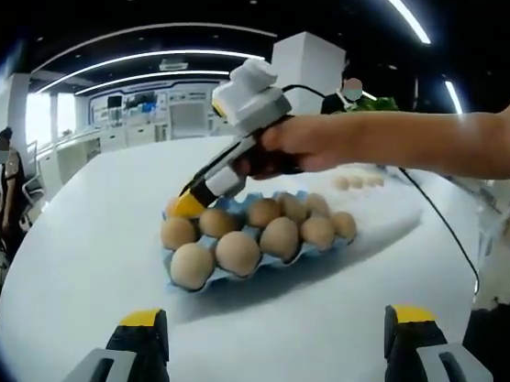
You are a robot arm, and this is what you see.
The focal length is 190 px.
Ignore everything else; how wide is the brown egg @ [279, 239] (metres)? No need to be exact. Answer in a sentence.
The estimated width of the brown egg @ [279, 239] is 0.04 m.
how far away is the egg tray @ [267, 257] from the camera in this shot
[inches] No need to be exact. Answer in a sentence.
The egg tray @ [267, 257] lies at roughly 7 in from the camera.
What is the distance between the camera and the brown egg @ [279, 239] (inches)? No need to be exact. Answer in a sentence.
The estimated depth of the brown egg @ [279, 239] from the camera is 8 in.
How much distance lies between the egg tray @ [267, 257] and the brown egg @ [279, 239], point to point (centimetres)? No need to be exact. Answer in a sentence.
From the egg tray @ [267, 257] to the brown egg @ [279, 239] it is 2 cm.
